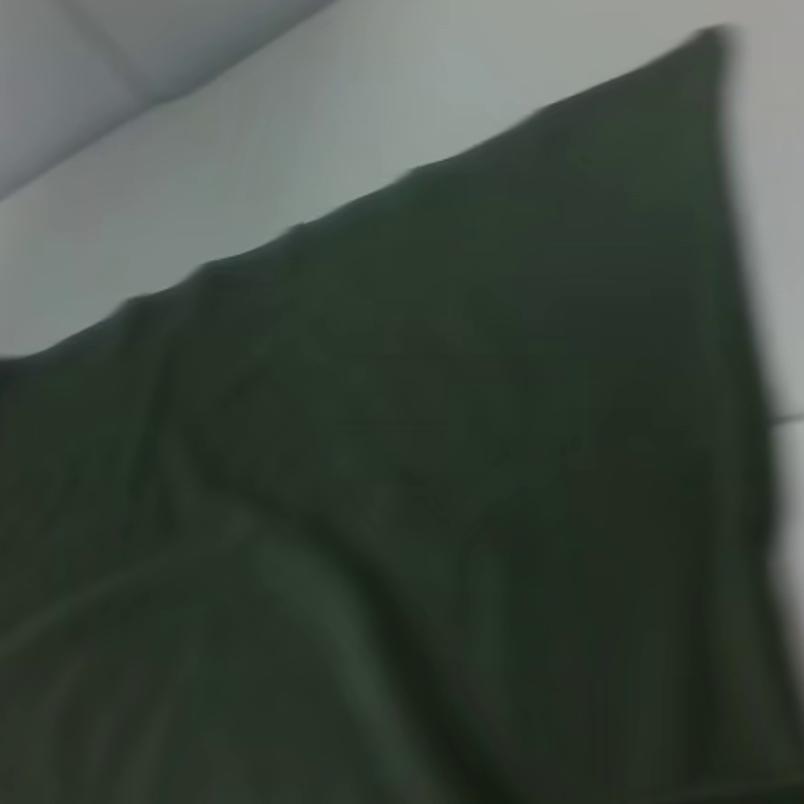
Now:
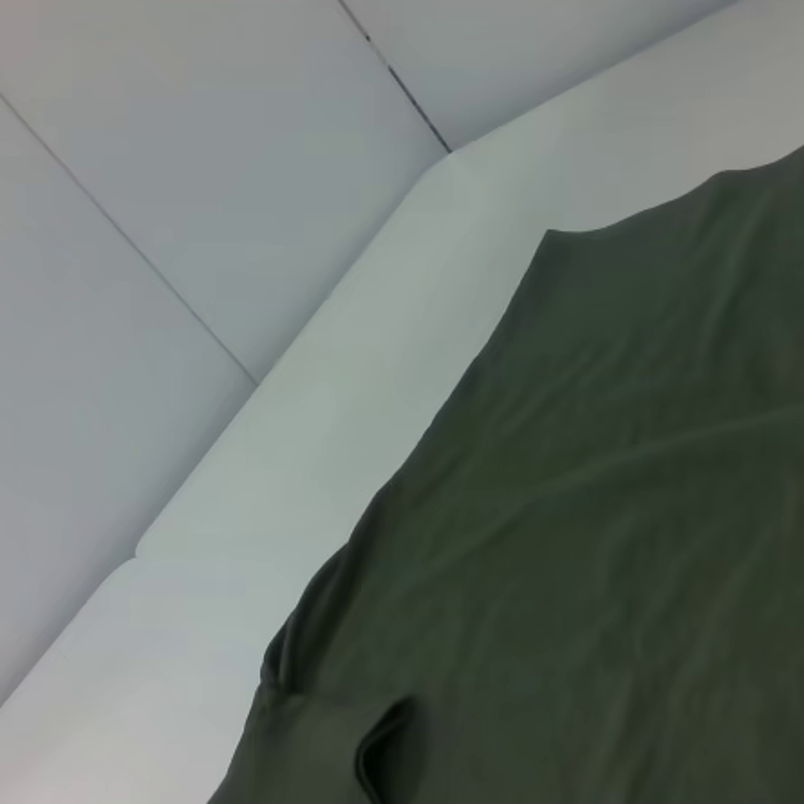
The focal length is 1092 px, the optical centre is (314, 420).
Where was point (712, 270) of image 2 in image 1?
[131, 399]
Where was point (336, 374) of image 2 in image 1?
out of view
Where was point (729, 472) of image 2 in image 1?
[145, 615]
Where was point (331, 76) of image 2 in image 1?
out of view
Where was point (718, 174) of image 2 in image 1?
[131, 299]
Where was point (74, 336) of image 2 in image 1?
out of view
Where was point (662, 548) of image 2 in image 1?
[93, 704]
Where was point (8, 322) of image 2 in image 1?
out of view
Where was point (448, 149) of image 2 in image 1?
out of view
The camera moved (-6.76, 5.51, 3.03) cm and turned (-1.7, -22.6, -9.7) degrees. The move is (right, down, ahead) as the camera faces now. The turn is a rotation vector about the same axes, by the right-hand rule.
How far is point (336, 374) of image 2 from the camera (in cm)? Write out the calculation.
Same point in image 1: out of view, so can't triangulate
Depth ≈ 93.2 cm
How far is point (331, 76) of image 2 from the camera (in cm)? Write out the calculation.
Same point in image 1: out of view, so can't triangulate
Depth ≈ 117.3 cm
